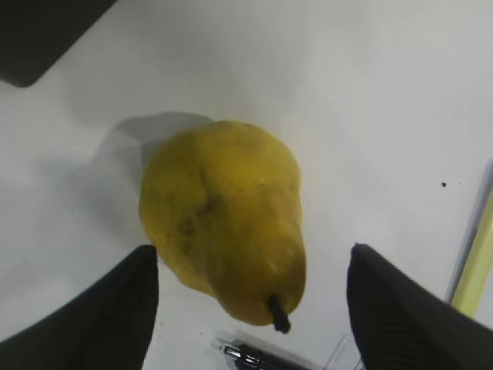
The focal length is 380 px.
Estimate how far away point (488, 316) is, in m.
0.245
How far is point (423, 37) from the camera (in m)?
0.213
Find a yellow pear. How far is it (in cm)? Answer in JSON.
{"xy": [221, 207], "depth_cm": 12.1}
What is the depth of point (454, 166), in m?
0.227
